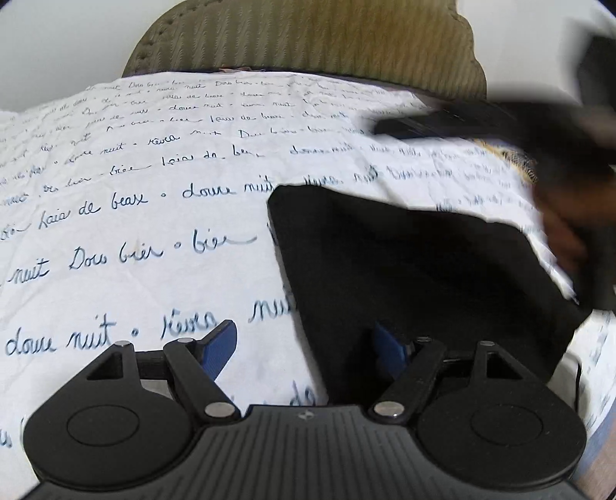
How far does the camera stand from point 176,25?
644 mm

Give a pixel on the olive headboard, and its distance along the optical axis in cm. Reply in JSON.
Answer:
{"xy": [308, 39], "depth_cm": 88.0}

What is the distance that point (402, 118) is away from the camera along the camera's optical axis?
14.5 centimetres

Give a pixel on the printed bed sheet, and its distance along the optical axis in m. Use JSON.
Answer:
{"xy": [154, 215], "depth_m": 0.216}

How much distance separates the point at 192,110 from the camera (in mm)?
387

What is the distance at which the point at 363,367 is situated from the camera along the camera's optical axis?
0.485 ft

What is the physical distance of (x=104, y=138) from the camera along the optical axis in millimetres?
295

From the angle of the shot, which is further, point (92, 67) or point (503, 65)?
point (503, 65)

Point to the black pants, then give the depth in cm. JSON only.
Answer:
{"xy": [416, 277], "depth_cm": 19.8}

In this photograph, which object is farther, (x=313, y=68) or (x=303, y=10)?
(x=313, y=68)

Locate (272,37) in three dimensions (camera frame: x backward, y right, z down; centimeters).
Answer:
(-82.3, -12.2, -79.9)

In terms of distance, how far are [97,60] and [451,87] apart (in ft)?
5.78

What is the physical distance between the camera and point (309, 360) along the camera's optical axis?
0.16m

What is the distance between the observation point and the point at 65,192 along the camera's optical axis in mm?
214

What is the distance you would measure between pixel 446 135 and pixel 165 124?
1.177 feet

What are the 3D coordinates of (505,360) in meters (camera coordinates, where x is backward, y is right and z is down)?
(-0.072, 0.064, 0.033)

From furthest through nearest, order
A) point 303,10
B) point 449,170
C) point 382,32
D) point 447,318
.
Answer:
1. point 382,32
2. point 303,10
3. point 449,170
4. point 447,318

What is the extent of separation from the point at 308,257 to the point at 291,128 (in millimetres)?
252

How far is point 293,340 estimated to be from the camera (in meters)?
0.17

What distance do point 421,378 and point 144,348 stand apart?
14.7cm
